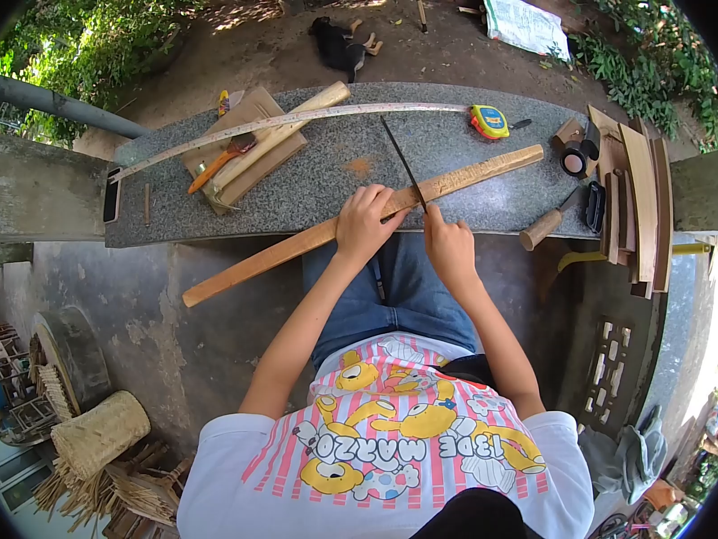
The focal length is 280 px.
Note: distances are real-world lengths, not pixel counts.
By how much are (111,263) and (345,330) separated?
1.670 meters

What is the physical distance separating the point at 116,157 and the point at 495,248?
1.372m

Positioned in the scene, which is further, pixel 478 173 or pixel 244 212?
pixel 244 212

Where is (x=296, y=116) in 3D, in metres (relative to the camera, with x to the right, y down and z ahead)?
(-0.104, -0.263, 0.410)

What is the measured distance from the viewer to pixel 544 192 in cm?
43.1

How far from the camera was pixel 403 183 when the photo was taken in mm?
454

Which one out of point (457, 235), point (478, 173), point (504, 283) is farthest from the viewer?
point (504, 283)

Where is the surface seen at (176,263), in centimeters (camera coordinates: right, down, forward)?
(-88.9, -3.5, 113.1)

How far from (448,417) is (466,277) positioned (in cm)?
19.9

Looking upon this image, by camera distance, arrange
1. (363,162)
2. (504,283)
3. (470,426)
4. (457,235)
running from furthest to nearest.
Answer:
(504,283), (363,162), (457,235), (470,426)

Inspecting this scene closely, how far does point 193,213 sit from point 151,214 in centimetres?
14.0

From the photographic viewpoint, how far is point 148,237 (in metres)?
0.503

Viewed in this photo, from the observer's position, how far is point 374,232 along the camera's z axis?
41.1 cm

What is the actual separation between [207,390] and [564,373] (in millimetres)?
1806

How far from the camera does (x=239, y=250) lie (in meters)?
1.066

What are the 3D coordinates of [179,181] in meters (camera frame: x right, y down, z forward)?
(-0.393, -0.196, 0.489)

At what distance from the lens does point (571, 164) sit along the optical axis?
0.442 meters

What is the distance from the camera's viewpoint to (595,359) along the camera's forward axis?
82.8cm

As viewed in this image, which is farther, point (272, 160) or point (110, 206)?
point (110, 206)

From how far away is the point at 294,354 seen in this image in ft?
1.266

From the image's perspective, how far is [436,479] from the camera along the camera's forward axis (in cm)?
17.1

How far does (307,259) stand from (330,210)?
0.155 meters

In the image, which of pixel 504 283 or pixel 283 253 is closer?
pixel 283 253
